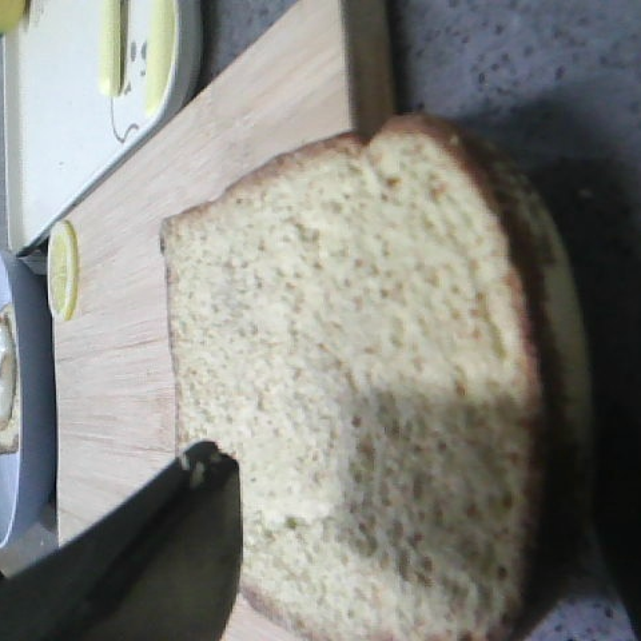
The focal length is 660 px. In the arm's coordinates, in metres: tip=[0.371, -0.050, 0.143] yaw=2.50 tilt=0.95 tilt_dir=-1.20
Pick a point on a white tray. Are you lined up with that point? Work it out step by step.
White tray: at (70, 134)
Where the gripper would land if lowered straight down: (442, 480)
Error right in the image ≈ -0.374 m
Error up in the image ≈ 0.177 m
Image right, in the arm's axes = (cos(yaw), sin(yaw)) = (cos(2.50), sin(2.50)) = (-0.801, 0.598)
Image up, in the arm's axes = (-sin(yaw), cos(yaw)) = (-0.598, -0.801)
Move = error right × image right + error up × image up = -0.374 × (-0.801, 0.598) + 0.177 × (-0.598, -0.801) = (0.194, -0.365) m
Target = tip + move = (0.371, -0.050) + (0.194, -0.365) = (0.565, -0.415) m
Length of the move = √(0.194² + (-0.365)²) = 0.413 m
Lined up (within 0.02 m)? 0.413 ≥ 0.02, so no
